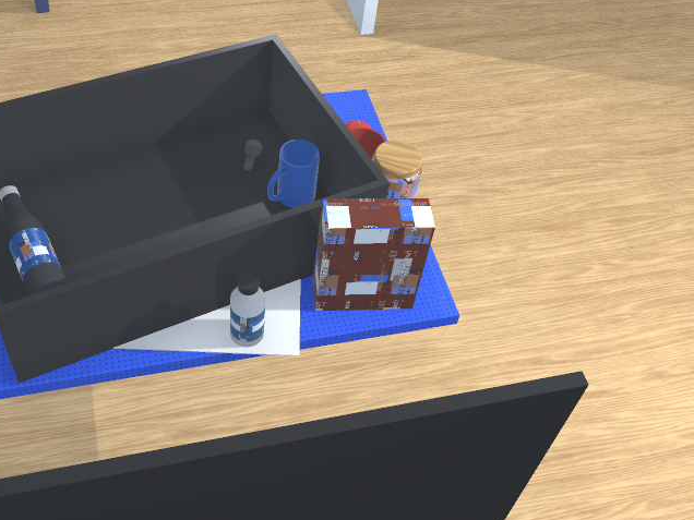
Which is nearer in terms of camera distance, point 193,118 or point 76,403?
point 193,118

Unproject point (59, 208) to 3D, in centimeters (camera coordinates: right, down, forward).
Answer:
(-48.5, -8.7, 146.0)

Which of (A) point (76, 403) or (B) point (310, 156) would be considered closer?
(B) point (310, 156)

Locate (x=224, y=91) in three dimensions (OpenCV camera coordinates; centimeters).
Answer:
(-22.2, -30.7, 157.0)

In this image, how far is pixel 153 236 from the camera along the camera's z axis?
4.739 feet

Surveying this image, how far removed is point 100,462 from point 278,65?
0.85 metres

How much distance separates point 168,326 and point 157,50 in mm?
1583

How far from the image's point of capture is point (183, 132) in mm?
1596

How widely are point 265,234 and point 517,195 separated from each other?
132.6 centimetres

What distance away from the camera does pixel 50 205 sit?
1.46 metres

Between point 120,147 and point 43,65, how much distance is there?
4.011 feet

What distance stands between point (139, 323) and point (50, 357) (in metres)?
0.13

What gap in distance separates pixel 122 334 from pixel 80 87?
1.380 feet

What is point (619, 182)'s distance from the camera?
2.53 metres

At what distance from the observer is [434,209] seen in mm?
2389

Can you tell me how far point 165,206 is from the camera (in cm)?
148.7

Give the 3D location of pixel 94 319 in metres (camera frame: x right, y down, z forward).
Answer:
(-0.359, 0.085, 1.231)

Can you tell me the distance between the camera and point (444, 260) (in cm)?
228.0

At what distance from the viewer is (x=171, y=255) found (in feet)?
3.98

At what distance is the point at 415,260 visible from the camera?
1.31m
